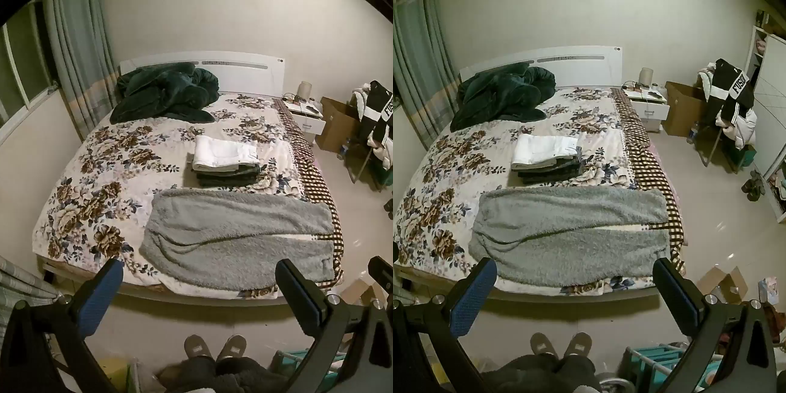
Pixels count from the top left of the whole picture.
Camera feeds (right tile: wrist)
From the camera's point of view, is the nightstand @ (649, 104) or the surface at (576, 233) farther away?
the nightstand @ (649, 104)
Find the distance between the surface at (547, 291) and the camera. In m, please. No need to be exact.
0.6 m
Please report the distance between the lens and the surface at (663, 95). In m, please. No need to be exact.
1.8 m
Check whether the distance from the camera to the surface at (470, 110) is below 0.49 m. (yes/no)
no
So how far away from us is the surface at (502, 180) in this picture (m)? No need to be exact.
0.9 m
Looking at this photo, what's the depth of the surface at (664, 141) (m)? No need to be exact.
2.0 m
How much distance separates the camera from the surface at (624, 98) (m)? No need to be exact.
1.5 m
